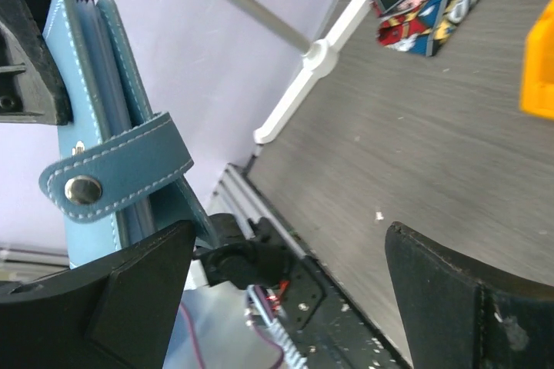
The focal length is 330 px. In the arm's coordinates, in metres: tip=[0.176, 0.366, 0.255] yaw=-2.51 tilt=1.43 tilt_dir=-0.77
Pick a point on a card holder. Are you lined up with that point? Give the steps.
Card holder: at (98, 115)
Spot straight below the gripper: (286, 228)
Error right in the picture: about 0.000 m
Error up in the picture: about 0.020 m
Picture right, in the arm's axes = (cos(yaw), sin(yaw)) = (cos(-2.51), sin(-2.51)) = (-0.807, -0.590)
Picture up, in the arm's axes = (-sin(yaw), cos(yaw)) = (0.590, -0.807)
Move = error right * picture right + error up * picture up = 0.000 * (-0.807, -0.590) + 0.020 * (0.590, -0.807) = (0.012, -0.016) m
New position = tip + move = (0.176, 0.366) + (0.012, -0.016) = (0.188, 0.350) m
Length of the move = sqrt(0.012^2 + (-0.016)^2) = 0.02000 m
Lined up (within 0.02 m)? 0.02000 >= 0.02, so no
